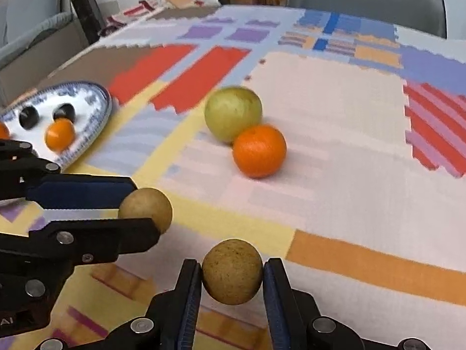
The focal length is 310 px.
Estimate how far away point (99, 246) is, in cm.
11.7
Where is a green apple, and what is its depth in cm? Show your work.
Pixel: (233, 108)
Edges: (208, 127), (256, 94)
Apparent size = √((256 − 208)² + (127 − 94)²) = 58 px
True size ≈ 4.9 cm
Depth = focal length × true size ÷ apparent size = 310 × 4.9 ÷ 58 = 26.2 cm
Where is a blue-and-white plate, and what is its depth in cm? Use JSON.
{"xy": [90, 100], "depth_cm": 33.6}
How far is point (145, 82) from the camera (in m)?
0.373
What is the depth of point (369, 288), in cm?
16.8
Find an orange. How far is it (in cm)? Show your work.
Pixel: (258, 149)
Edges: (234, 160), (285, 142)
Apparent size = √((285 − 234)² + (160 − 142)²) = 54 px
True size ≈ 4.0 cm
Depth = focal length × true size ÷ apparent size = 310 × 4.0 ÷ 54 = 23.0 cm
